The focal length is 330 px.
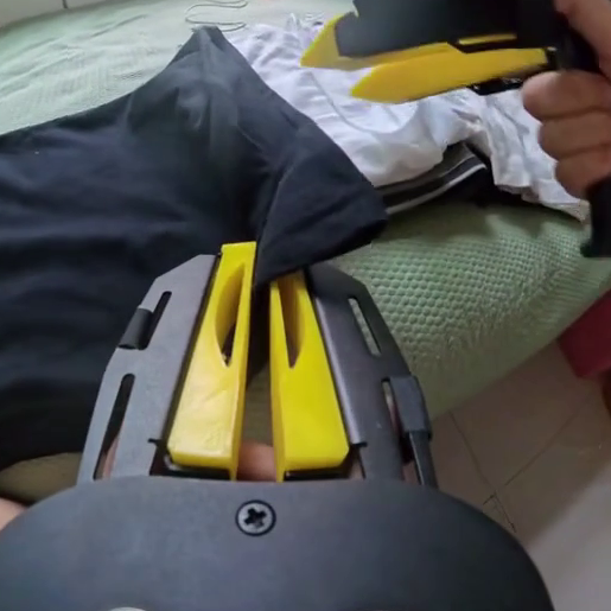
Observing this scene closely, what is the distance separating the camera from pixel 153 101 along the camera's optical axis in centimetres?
30.7

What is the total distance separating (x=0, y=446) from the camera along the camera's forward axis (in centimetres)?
16.7

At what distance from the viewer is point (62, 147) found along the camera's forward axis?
31.1cm

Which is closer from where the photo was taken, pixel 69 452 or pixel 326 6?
pixel 69 452

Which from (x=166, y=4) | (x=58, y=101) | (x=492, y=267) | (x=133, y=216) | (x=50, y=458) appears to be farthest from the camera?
(x=166, y=4)

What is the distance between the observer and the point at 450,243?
0.299m

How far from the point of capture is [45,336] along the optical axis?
20.2cm

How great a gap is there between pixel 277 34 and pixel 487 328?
44.7cm

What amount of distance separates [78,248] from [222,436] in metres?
0.257

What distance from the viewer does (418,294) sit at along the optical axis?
0.273 m

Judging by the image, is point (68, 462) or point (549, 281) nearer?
point (68, 462)

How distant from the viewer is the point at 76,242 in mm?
242

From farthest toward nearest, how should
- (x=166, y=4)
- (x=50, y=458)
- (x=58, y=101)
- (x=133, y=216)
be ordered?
(x=166, y=4) → (x=58, y=101) → (x=133, y=216) → (x=50, y=458)

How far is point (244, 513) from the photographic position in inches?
2.05

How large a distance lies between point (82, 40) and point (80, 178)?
705mm

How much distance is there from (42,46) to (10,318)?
92.1 centimetres

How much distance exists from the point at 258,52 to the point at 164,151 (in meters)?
0.201

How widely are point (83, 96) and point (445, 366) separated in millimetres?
615

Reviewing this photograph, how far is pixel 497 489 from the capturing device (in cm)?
74.0

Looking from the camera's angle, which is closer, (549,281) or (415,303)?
(415,303)

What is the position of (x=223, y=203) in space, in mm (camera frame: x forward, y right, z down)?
(261, -67, -84)

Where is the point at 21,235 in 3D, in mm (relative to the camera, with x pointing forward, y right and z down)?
(238, -269, -60)

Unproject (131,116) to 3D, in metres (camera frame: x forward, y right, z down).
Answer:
(0.322, -0.207, -0.225)
